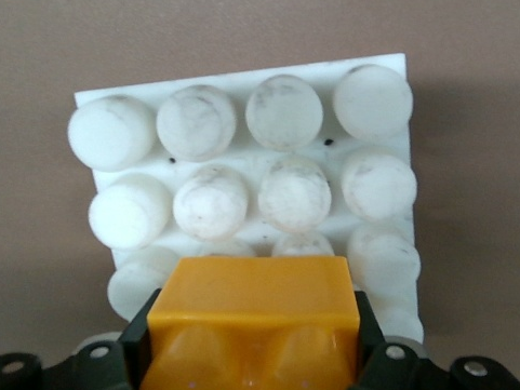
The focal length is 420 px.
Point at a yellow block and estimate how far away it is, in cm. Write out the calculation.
Pixel: (248, 330)
Opposite edges: (149, 331), (357, 331)
Span in pixels = 357 - 149 = 208 px
Actual span ~ 6.0 cm
Depth = focal length * actual span / span in pixels = 420 * 6.0 / 208 = 12.1 cm
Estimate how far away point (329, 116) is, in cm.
16.8
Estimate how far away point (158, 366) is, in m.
0.111
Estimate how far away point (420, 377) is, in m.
0.104
